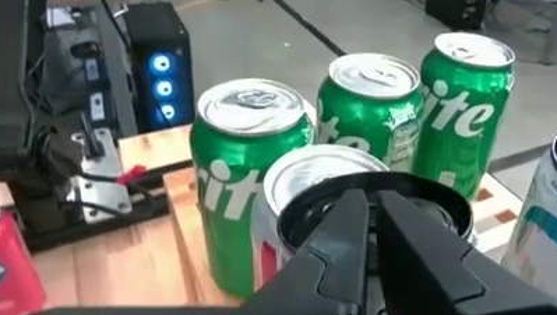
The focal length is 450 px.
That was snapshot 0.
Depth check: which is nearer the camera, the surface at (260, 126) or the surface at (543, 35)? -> Pretty sure it's the surface at (260, 126).
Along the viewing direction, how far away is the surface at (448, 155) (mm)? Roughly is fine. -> Maybe 307 mm.
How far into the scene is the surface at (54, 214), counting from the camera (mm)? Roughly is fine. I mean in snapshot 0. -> It's 531 mm away.
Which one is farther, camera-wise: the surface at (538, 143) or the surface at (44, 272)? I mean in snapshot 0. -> The more distant is the surface at (538, 143).
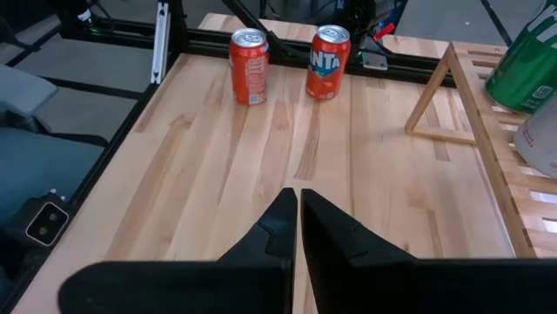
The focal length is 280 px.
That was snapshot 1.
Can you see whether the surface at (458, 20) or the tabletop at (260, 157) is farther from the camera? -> The surface at (458, 20).
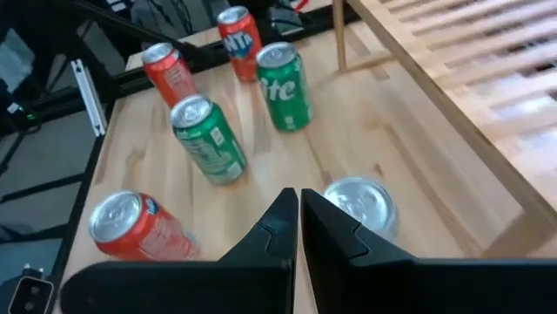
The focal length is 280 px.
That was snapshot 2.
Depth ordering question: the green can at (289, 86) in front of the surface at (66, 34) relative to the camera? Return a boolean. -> true
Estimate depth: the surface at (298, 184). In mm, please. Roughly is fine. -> It's roughly 384 mm from the lens.
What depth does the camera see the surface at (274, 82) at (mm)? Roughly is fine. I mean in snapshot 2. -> Close to 365 mm.
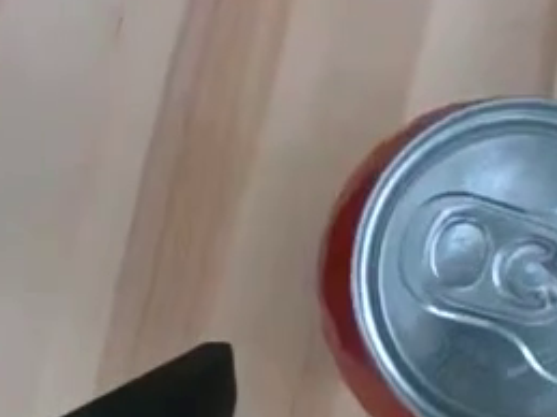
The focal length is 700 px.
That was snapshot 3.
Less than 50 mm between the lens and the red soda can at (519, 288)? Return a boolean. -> false
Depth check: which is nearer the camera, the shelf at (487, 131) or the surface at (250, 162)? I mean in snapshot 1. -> The closer one is the shelf at (487, 131).
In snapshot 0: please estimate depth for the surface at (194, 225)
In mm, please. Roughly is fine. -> 338 mm from the camera.
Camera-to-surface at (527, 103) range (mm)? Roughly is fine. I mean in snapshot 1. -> Estimated at 268 mm.
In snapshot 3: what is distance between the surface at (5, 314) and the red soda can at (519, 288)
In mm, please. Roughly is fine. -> approx 180 mm
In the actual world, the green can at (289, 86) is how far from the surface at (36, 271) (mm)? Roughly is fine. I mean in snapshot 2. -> That's roughly 398 mm.
